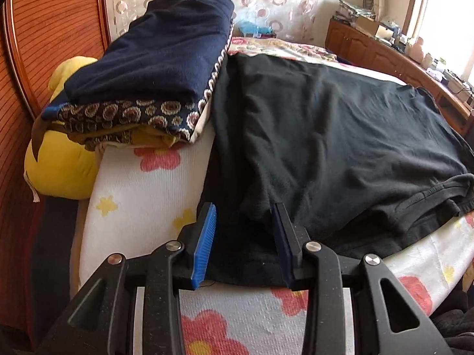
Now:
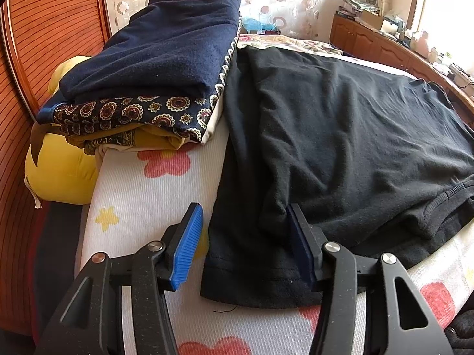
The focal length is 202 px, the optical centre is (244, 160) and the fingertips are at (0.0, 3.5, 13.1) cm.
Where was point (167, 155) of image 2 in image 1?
[160, 152]
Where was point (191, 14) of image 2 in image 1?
[185, 23]
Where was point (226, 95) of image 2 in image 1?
[214, 99]
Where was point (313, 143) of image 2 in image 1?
[289, 144]
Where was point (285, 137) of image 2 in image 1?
[265, 138]
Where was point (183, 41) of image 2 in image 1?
[176, 51]
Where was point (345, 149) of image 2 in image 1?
[318, 149]
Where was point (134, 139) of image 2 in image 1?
[132, 137]
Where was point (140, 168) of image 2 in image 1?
[137, 163]
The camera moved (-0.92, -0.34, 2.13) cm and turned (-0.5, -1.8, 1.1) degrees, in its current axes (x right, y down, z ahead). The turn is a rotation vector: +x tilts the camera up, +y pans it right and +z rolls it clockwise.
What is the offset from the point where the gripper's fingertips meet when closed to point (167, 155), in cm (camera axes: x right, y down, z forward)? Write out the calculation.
Same point in image 1: (160, 152)
Lens distortion: small
With the camera's turn undone = (160, 152) rotated by (0.5, 1.8, -1.1) degrees = (167, 152)
Parallax in y = 152 - 155 = -3 px, too small to triangulate
Depth by eye ~ 15.3 cm
Right of the camera ~ -6.2 cm
Down from the camera ~ -0.4 cm
Offset = (right, down, depth) - fingertips = (-6.2, -0.4, 15.3) - (0.0, 3.5, 13.1) = (-6.2, -3.9, 2.2) cm
Between the fingers? no
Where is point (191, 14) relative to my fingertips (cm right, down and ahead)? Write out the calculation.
Same point in image 1: (185, 23)
Lens distortion: too large to triangulate
Depth by eye ~ 18.2 cm
Right of the camera ~ -6.1 cm
Down from the camera ~ -17.0 cm
Offset = (right, down, depth) - fingertips = (-6.1, -17.0, 18.2) - (0.0, 3.5, 13.1) = (-6.1, -20.5, 5.1) cm
Between the fingers? no
